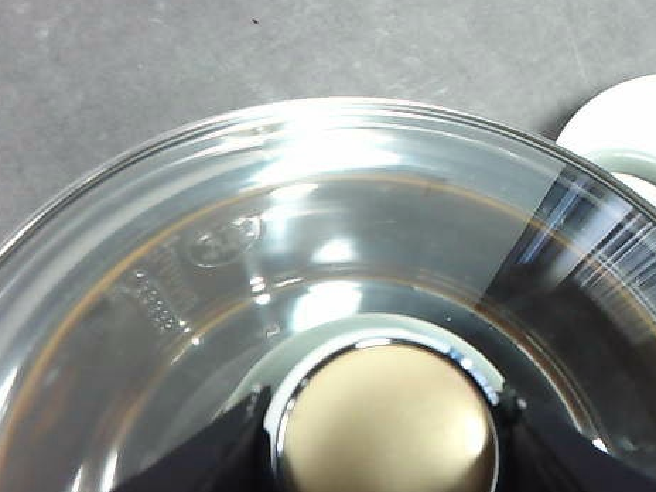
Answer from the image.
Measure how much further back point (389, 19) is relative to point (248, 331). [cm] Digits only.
19.3
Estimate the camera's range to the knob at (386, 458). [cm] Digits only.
11.2
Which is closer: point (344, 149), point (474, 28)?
point (344, 149)
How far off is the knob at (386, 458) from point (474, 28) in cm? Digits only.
36.0
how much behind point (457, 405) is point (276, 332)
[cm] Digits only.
10.7
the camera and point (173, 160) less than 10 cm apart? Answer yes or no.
no
